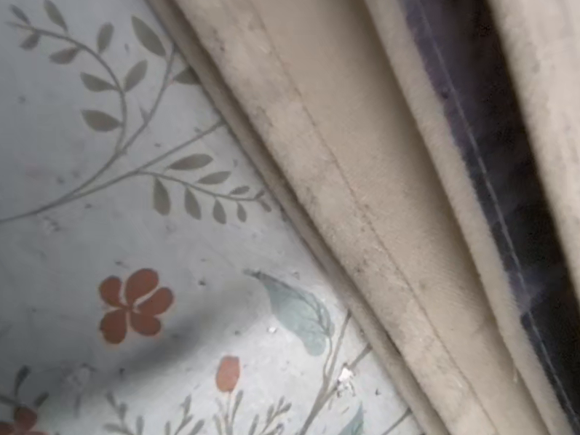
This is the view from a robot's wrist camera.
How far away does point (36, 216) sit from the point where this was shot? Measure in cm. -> It's about 11.1 cm away.
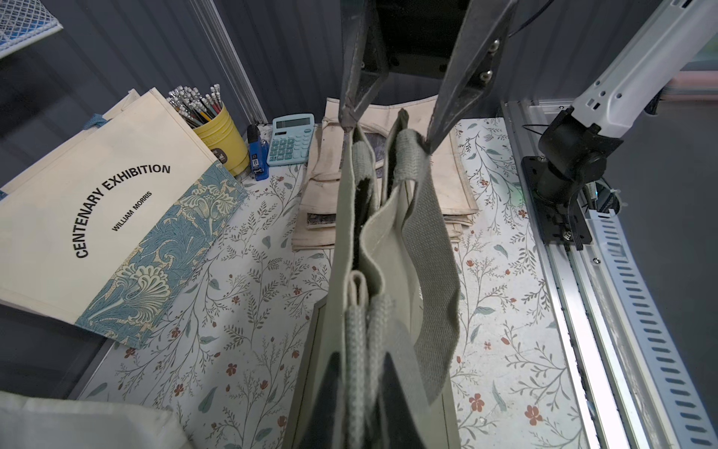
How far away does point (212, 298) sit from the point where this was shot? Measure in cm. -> It's about 45.9 cm away.
